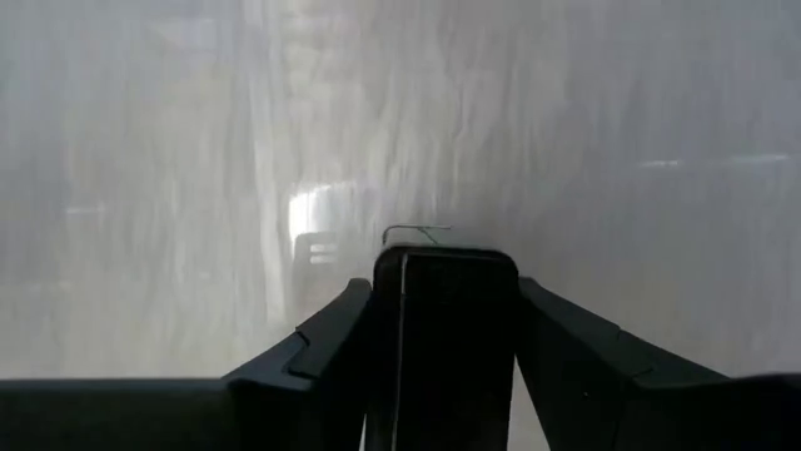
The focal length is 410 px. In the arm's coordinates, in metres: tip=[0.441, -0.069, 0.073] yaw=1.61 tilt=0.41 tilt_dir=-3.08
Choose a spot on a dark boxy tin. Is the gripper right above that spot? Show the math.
Dark boxy tin: pixel (444, 338)
Spot straight below the gripper: (441, 300)
Error right in the image: about 0.000 m
Error up in the image: about -0.007 m
Image right, in the arm's axes = (cos(yaw), sin(yaw)) = (cos(1.61), sin(1.61)) = (-0.039, 0.999)
Image up, in the arm's axes = (-sin(yaw), cos(yaw)) = (-0.999, -0.039)
Move = error right * image right + error up * image up = 0.000 * (-0.039, 0.999) + (-0.007) * (-0.999, -0.039) = (0.007, 0.000) m
New position = tip + move = (0.441, -0.069) + (0.007, 0.000) = (0.448, -0.069) m
Length of the move = sqrt(0.007^2 + 0.000^2) = 0.007 m
Lined up (within 0.02 m)? 0.007 < 0.02, so yes
